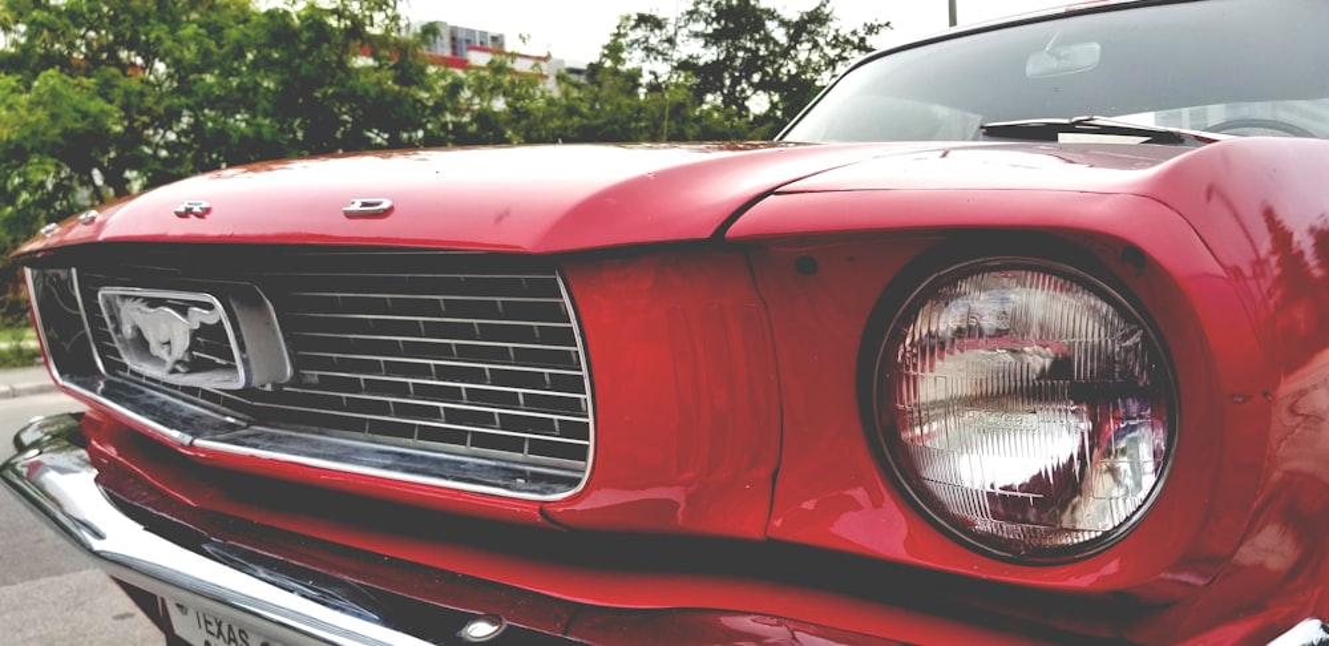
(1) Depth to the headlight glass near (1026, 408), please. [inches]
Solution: 31.0 inches
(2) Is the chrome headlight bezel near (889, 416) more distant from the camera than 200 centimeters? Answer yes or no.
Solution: no
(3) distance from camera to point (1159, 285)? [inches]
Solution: 28.2 inches
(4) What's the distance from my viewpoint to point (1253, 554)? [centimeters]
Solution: 73.8 centimeters
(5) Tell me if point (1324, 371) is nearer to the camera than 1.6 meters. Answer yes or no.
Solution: yes
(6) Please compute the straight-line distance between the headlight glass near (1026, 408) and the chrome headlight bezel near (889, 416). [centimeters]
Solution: 8.5 centimeters
